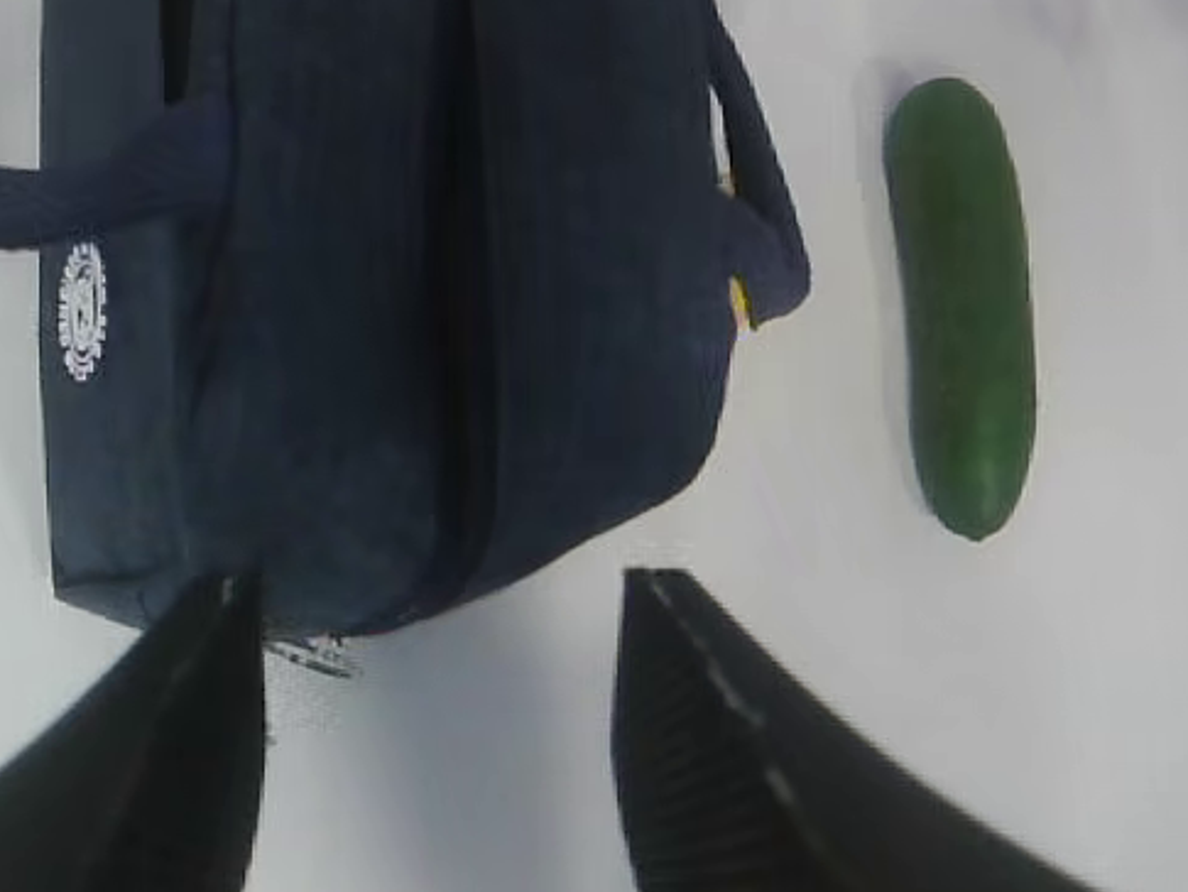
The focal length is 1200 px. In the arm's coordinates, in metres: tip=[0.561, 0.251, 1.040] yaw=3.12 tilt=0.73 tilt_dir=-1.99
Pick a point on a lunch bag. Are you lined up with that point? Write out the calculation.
Lunch bag: at (371, 160)
Spot straight below the gripper: (138, 682)
Gap right in the picture ≈ 0.009 m
Gap up in the picture ≈ 0.082 m
Picture right, in the arm's axes = (cos(yaw), sin(yaw)) = (cos(3.12), sin(3.12)) = (-1.000, 0.022)
Picture up, in the arm's axes = (-sin(yaw), cos(yaw)) = (-0.022, -1.000)
Move = gap right × picture right + gap up × picture up = 0.009 × (-1.000, 0.022) + 0.082 × (-0.022, -1.000) = (-0.011, -0.082) m
Target = tip + move = (0.561, 0.251) + (-0.011, -0.082) = (0.550, 0.169) m
Distance to move = √((-0.011)² + (-0.082)²) = 0.083 m
Lined up (within 0.02 m)? 0.083 ≥ 0.02, so no
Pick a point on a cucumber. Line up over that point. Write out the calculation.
Cucumber: at (963, 336)
Spot straight below the gripper: (138, 682)
Gap right in the picture ≈ 0.270 m
Gap up in the picture ≈ 0.122 m
Picture right, in the arm's axes = (cos(yaw), sin(yaw)) = (cos(3.12), sin(3.12)) = (-1.000, 0.022)
Picture up, in the arm's axes = (-sin(yaw), cos(yaw)) = (-0.022, -1.000)
Move = gap right × picture right + gap up × picture up = 0.270 × (-1.000, 0.022) + 0.122 × (-0.022, -1.000) = (-0.273, -0.116) m
Target = tip + move = (0.561, 0.251) + (-0.273, -0.116) = (0.288, 0.135) m
Distance to move = √((-0.273)² + (-0.116)²) = 0.297 m
Lined up already (within 0.02 m)? 0.297 ≥ 0.02, so no
